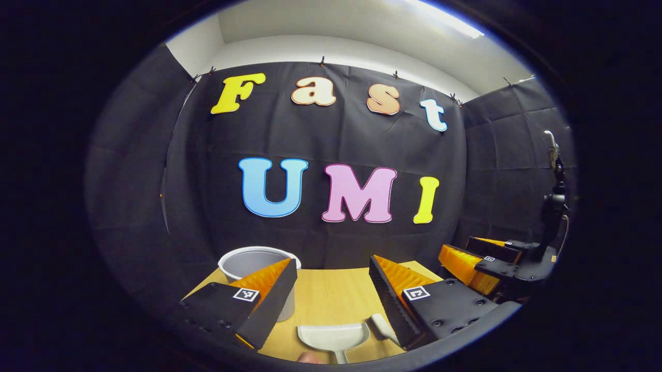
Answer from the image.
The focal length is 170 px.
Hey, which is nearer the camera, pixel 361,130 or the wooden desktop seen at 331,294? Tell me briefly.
The nearer one is the wooden desktop seen at 331,294.
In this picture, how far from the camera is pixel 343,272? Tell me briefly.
Depth: 64.3 cm.
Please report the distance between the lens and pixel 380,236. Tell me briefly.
Pixel 380,236 sits about 66.4 cm away.
